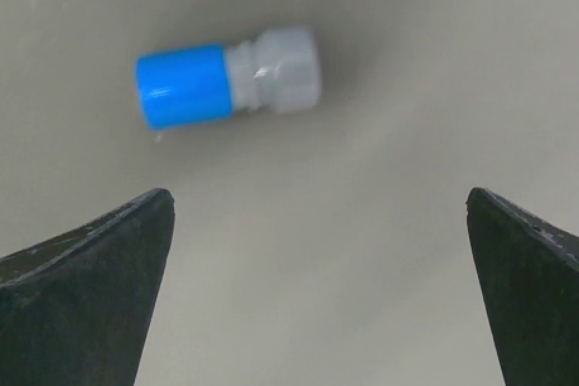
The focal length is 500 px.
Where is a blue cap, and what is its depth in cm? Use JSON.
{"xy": [184, 87], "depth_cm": 17.4}
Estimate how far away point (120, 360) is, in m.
0.111
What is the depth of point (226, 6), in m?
0.197
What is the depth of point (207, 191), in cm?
21.5
